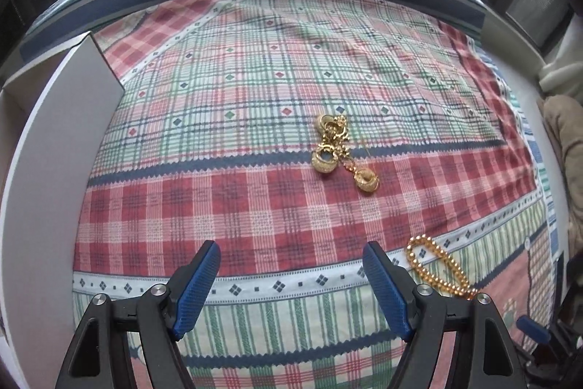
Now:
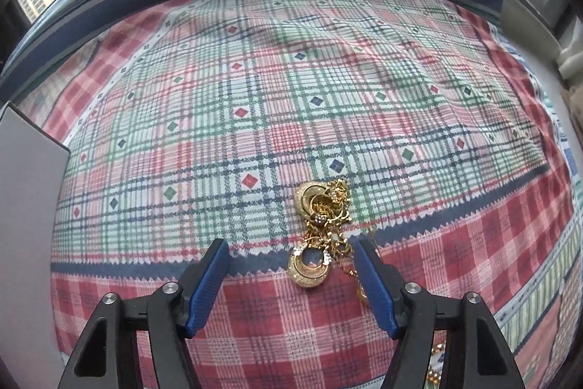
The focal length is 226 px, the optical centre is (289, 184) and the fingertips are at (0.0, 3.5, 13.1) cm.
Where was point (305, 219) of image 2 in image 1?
[322, 133]
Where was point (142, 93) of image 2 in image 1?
[200, 55]
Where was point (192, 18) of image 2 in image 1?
[237, 9]
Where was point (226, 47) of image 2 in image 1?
[265, 34]
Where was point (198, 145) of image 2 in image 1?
[250, 89]
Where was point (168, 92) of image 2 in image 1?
[223, 56]
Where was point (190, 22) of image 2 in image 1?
[236, 12]
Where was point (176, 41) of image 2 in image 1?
[224, 24]
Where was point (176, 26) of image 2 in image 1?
[223, 13]
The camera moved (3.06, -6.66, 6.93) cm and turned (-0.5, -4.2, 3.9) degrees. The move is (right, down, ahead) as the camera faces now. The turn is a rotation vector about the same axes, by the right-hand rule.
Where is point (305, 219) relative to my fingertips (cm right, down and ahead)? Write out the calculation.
Match in image 1: (322, 133)
Lens distortion: small
With the camera's turn undone = (322, 133) rotated by (0.5, 4.2, -3.9) degrees = (336, 128)
Shift in y = 128 - 219 = -91 px
Pixels from centre = 128 - 184 = -56 px
Depth = (focal length · move down - pixels from centre · move ahead) / shift = (226 · (-6.66) - (-56) · 6.93) / (-91) = (-1505.16 - (-388.08)) / (-91) = -1117.08 / (-91) = 12.3 cm
Right of the camera = (x - centre x) · depth / focal length = (305 - 289) · 12.3 / 226 = 0.9 cm
Down from the camera = (y - centre y) · depth / focal length = (219 - 184) · 12.3 / 226 = 1.9 cm
From the fingertips = (right, down, depth) - fingertips = (0.9, 1.9, 12.3) - (0.0, 3.5, 13.1) = (0.9, -1.6, -0.8) cm
Between the fingers? maybe
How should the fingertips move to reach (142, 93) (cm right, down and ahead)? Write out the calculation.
Match in image 1: (200, 55)
Lens distortion: too large to triangulate
Depth ≈ 15.6 cm
Right of the camera ≈ -13.0 cm
Down from the camera ≈ -8.0 cm
From the fingertips = (right, down, depth) - fingertips = (-13.0, -8.0, 15.6) - (0.0, 3.5, 13.1) = (-13.0, -11.5, 2.5) cm
Between the fingers? no
